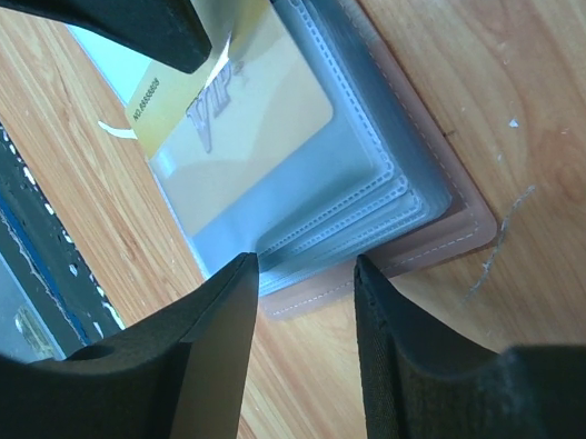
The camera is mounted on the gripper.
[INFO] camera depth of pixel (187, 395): 7.6 cm
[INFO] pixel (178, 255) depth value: 22.3 cm
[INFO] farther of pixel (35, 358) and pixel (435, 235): pixel (35, 358)
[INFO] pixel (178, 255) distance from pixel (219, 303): 12.7 cm
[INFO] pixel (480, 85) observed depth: 10.7 cm
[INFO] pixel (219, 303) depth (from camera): 10.1 cm
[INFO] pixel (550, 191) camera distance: 10.7 cm
